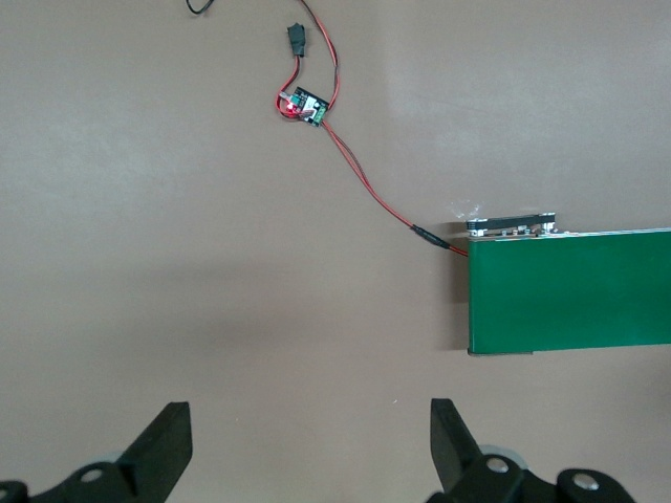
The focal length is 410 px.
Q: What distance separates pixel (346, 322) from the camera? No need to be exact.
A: Its depth is about 60 cm.
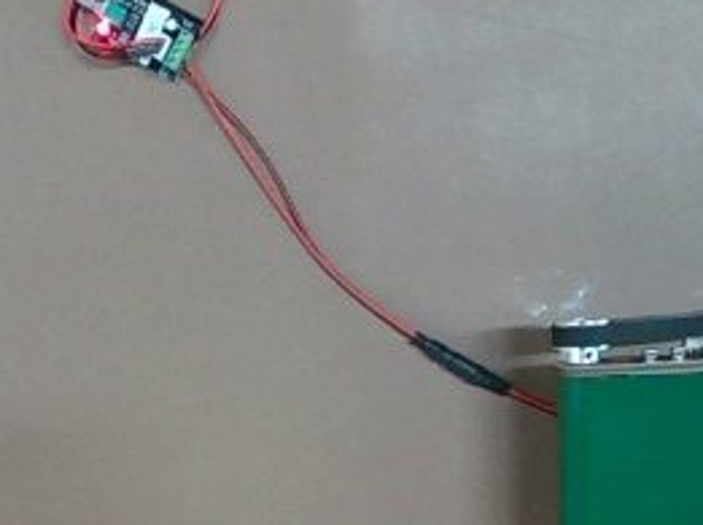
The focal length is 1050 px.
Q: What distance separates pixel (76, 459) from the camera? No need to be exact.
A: Its depth is about 57 cm.
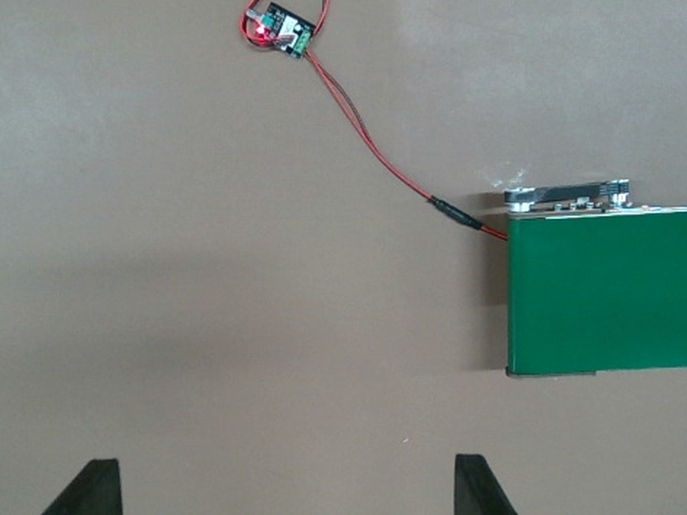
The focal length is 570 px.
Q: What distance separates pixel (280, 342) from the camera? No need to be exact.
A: Its depth is about 61 cm.
